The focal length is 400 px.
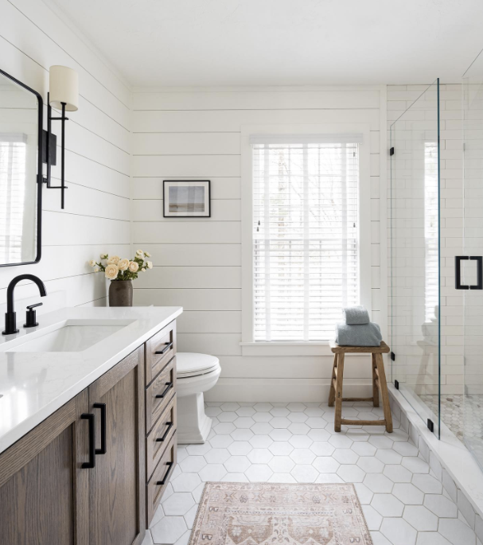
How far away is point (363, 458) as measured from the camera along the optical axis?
2.30 m

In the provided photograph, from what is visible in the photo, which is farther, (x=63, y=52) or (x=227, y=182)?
(x=227, y=182)

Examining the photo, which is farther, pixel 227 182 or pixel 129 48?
pixel 227 182

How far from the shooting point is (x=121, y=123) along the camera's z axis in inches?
114

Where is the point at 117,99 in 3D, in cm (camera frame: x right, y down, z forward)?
(-87, -122, 282)

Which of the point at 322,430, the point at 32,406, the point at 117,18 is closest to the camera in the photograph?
the point at 32,406

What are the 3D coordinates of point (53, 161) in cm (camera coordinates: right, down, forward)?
(-93, -55, 198)

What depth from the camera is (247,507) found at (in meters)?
1.87

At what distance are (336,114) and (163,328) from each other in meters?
2.20

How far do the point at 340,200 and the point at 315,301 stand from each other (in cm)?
81

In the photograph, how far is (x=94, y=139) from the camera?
8.08ft

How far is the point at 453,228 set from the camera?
6.93 ft

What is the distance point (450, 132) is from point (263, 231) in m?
1.41

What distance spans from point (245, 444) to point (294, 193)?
1.81 meters

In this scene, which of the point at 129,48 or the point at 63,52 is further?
the point at 129,48

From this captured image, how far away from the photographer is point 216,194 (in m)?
3.10

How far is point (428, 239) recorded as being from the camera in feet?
7.61

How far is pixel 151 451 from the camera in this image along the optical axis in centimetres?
163

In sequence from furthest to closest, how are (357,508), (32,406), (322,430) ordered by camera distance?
(322,430), (357,508), (32,406)

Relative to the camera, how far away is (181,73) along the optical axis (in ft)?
9.39

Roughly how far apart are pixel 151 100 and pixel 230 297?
1632 millimetres

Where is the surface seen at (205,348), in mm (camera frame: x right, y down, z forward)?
(-281, 600, 3148)

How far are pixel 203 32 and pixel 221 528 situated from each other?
8.47 ft
